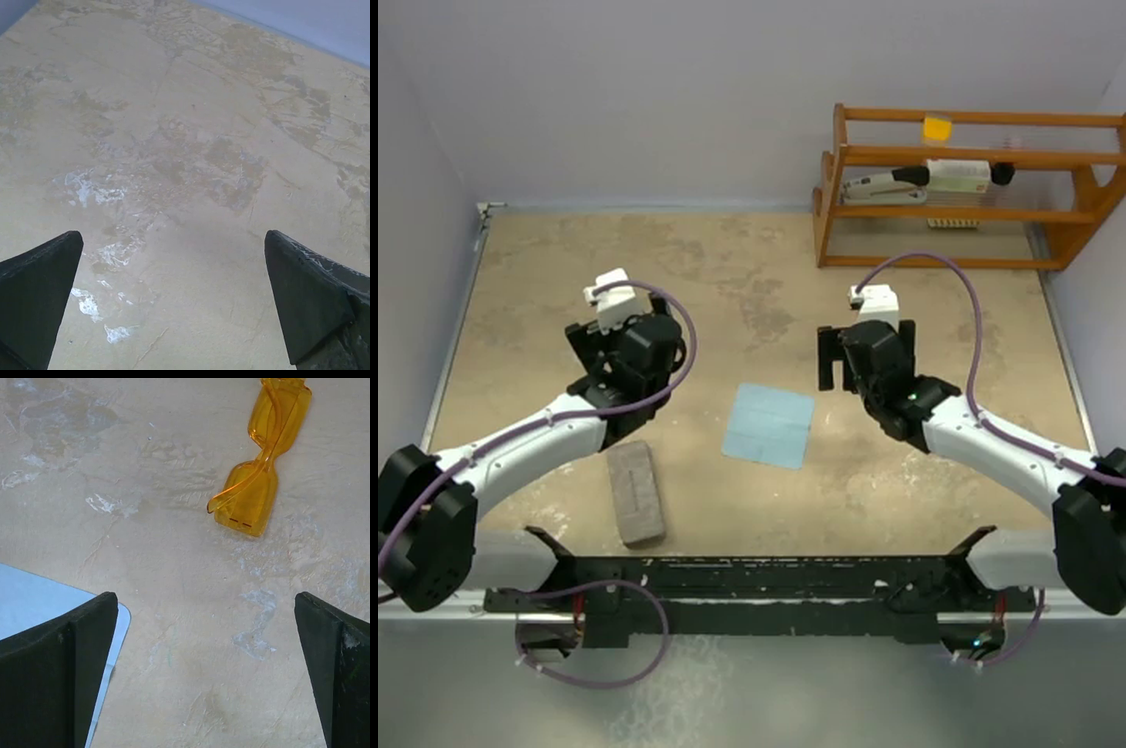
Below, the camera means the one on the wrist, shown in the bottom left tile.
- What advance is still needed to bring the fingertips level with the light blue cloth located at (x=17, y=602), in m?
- About 0.052 m.
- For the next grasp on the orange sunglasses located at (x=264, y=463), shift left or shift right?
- Right, judging by the image.
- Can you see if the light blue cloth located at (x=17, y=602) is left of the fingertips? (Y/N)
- Y
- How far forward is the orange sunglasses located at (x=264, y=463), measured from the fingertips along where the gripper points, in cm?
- I'd say 14.9 cm.
